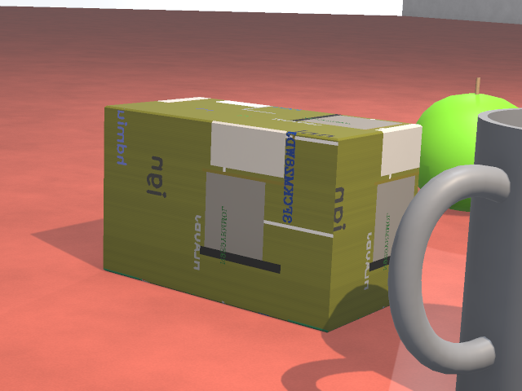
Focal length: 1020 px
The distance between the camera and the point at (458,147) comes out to 601 mm.
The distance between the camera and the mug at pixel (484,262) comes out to 318 mm.
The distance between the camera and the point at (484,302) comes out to 319 mm.
